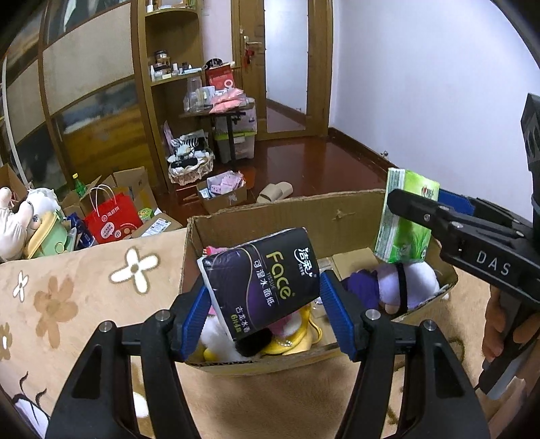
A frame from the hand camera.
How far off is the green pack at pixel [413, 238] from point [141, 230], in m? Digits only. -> 0.839
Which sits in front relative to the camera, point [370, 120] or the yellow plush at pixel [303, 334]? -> yellow plush at pixel [303, 334]
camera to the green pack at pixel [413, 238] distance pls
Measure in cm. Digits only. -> 13.6
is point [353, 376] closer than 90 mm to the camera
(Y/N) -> N
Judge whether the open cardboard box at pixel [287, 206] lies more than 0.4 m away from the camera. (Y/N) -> N
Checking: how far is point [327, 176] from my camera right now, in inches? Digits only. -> 55.1
